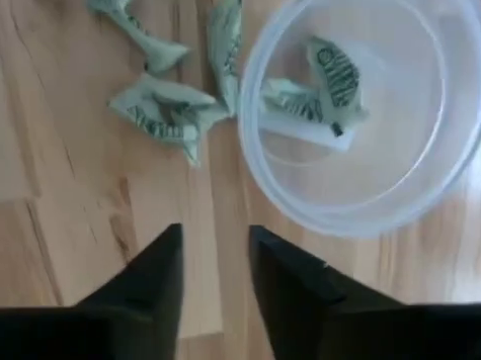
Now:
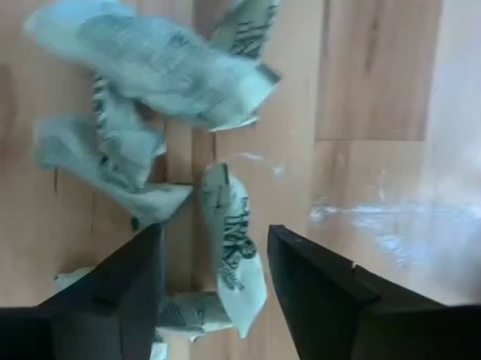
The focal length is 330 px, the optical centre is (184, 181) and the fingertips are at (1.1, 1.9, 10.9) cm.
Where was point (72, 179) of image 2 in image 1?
[110, 22]
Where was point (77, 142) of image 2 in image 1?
out of view
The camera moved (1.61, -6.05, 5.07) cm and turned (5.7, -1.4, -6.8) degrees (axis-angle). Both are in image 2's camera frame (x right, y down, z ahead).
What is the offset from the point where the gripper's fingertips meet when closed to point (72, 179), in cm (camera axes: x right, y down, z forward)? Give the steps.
In image 1: (110, 22)
Lens distortion: small
Without the rotation = (110, 22) rotated by (-5.7, 1.4, 6.8) degrees = (138, 55)
Shift in y = 55 - 179 = -124 px
Pixels from centre = 55 - 181 = -126 px
Depth = (focal length · move down - pixels from centre · move ahead) / shift = (330 · (-6.05) - (-126) · 5.07) / (-124) = (-1996.5 - (-638.82)) / (-124) = -1357.68 / (-124) = 10.9 cm
Right of the camera = (x - centre x) · depth / focal length = (72 - 184) · 10.9 / 330 = -3.7 cm
Down from the camera = (y - centre y) · depth / focal length = (179 - 181) · 10.9 / 330 = -0.1 cm
From the fingertips = (right, down, depth) - fingertips = (-3.7, -0.1, 10.9) - (1.1, 1.9, 10.9) = (-4.8, -2.0, 0.0) cm
Between the fingers? maybe
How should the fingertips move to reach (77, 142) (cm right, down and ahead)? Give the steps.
In image 1: out of view, so can't triangulate
Depth by eye ≈ 9.9 cm
Right of the camera = (x - centre x) · depth / focal length = (77 - 184) · 9.9 / 330 = -3.2 cm
Down from the camera = (y - centre y) · depth / focal length = (142 - 181) · 9.9 / 330 = -1.2 cm
From the fingertips = (right, down, depth) - fingertips = (-3.2, -1.2, 9.9) - (1.1, 1.9, 10.9) = (-4.3, -3.1, -1.0) cm
Between the fingers? no
